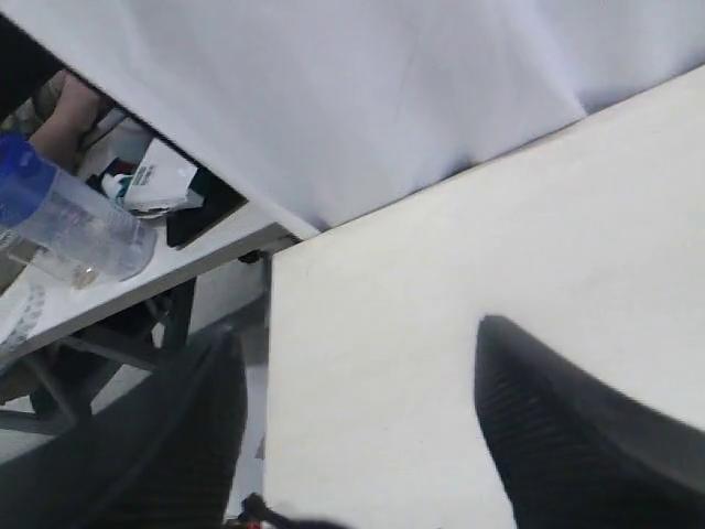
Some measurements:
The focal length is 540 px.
The straight-line distance between the surface at (315, 433) and the surface at (174, 256) is 0.283 metres.
Looking through the camera, the surface at (198, 36) is about 0.303 metres away.
The distance from the camera to the surface at (174, 256) comes out to 0.589 metres.
